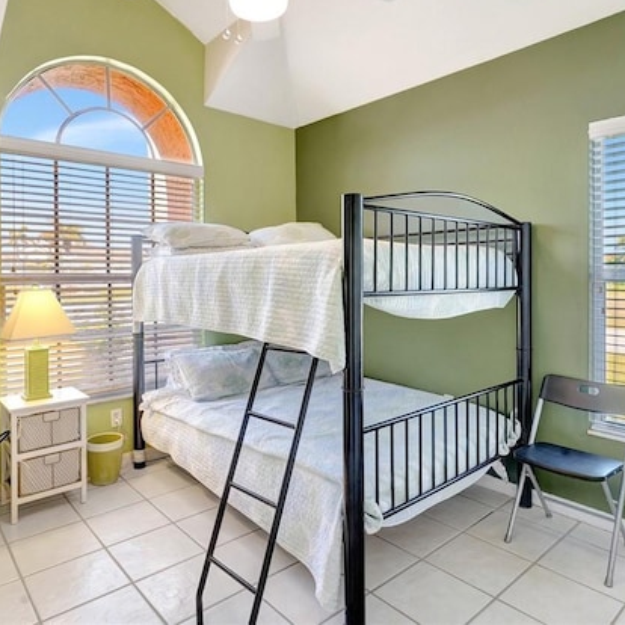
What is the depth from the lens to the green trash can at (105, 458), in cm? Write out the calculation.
Opposite edges: (105, 431), (105, 485)
Physical size across the line of sight ≈ 33.8 cm
Size in the image = 485 - 431 = 54 px
Focal length ≈ 480 px
Depth = focal length × physical size / size in the image = 480 × 33.8 / 54 = 300.4 cm
